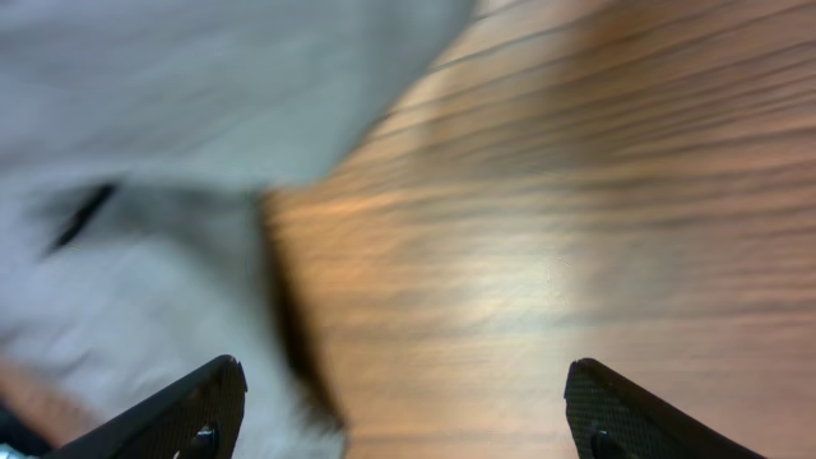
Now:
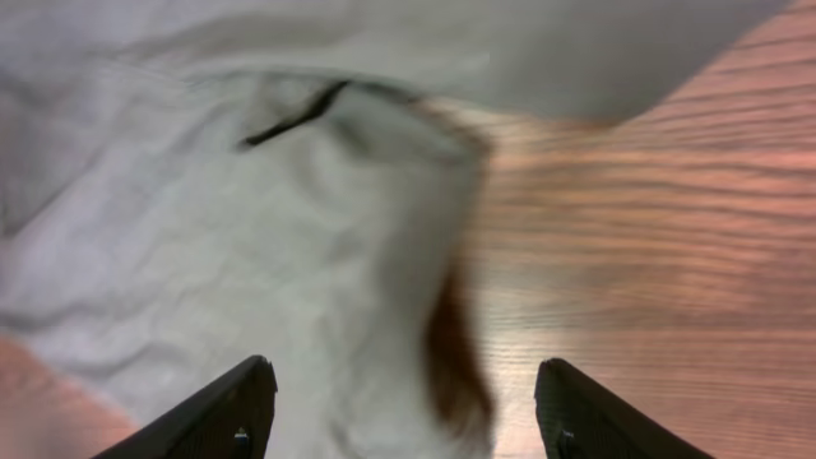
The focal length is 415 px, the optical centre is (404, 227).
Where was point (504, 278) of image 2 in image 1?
[383, 304]
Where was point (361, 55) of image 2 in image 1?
[192, 132]
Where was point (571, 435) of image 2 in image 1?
on the gripper
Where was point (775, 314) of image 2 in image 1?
[626, 312]
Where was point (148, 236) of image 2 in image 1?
[109, 298]
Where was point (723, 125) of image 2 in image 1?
[525, 149]
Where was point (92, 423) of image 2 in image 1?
hidden
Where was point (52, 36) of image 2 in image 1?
out of view
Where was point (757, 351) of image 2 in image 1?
[620, 344]
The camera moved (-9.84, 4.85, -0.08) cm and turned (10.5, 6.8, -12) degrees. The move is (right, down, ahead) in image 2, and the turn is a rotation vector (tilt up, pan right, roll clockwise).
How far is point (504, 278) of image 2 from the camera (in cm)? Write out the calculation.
Match in image 1: (383, 304)
Lens distortion: small
With the camera's turn undone = (383, 304) rotated by (-10.5, -6.8, 12) degrees = (306, 376)
Parallax in x = 306 − 504 = -198 px
Pixels from centre = 306 − 404 = -98 px
Depth = (focal length × move right − pixels from centre × move ahead) / parallax = (415 × (-9.84) − (-98) × (-0.08)) / (-198) = (-4083.6 − 7.84) / (-198) = -4091.44 / (-198) = 20.7 cm
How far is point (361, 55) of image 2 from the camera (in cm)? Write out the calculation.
Match in image 1: (192, 132)
Lens distortion: small
With the camera's turn undone = (192, 132) rotated by (-10.5, -6.8, 12) degrees = (153, 157)
Parallax in x = 153 − 361 = -208 px
Pixels from centre = 153 − 404 = -251 px
Depth = (focal length × move right − pixels from centre × move ahead) / parallax = (415 × (-9.84) − (-251) × (-0.08)) / (-208) = (-4083.6 − 20.08) / (-208) = -4103.68 / (-208) = 19.7 cm
